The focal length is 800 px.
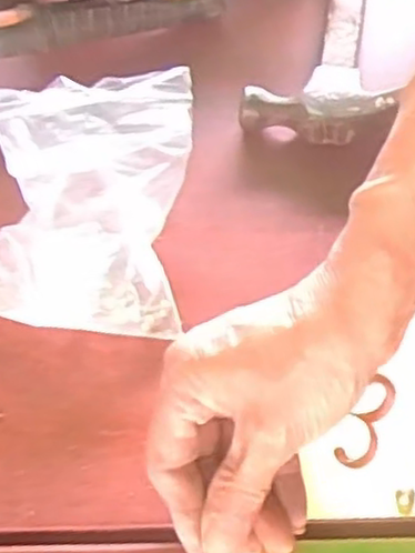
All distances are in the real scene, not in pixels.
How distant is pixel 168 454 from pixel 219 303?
0.372ft

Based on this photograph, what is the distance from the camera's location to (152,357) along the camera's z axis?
40.3 centimetres

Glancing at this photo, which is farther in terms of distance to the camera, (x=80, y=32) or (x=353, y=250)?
(x=80, y=32)

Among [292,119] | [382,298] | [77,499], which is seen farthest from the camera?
[292,119]

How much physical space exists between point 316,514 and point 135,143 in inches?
7.71

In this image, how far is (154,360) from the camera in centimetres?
40.3

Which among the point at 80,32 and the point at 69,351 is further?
the point at 80,32

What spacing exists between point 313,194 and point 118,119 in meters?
0.122

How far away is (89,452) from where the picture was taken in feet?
1.237

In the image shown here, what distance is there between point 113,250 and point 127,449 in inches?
3.71

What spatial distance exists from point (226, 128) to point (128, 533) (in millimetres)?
244

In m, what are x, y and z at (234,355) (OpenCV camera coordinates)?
(0.011, 0.030, 0.304)

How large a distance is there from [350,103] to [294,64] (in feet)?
0.285

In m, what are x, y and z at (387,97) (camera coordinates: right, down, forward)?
(0.101, -0.101, 0.442)

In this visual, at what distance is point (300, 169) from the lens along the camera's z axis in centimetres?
46.1

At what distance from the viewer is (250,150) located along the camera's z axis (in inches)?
18.51

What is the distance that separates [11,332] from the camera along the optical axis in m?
0.412

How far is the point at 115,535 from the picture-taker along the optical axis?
0.359 metres

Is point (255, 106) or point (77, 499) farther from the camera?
point (255, 106)

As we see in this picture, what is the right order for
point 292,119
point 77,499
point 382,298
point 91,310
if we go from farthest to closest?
1. point 292,119
2. point 91,310
3. point 77,499
4. point 382,298

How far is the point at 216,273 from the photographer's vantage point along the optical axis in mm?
425

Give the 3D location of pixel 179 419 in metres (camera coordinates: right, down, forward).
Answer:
(-0.011, 0.057, 0.318)

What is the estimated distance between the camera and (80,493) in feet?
1.206
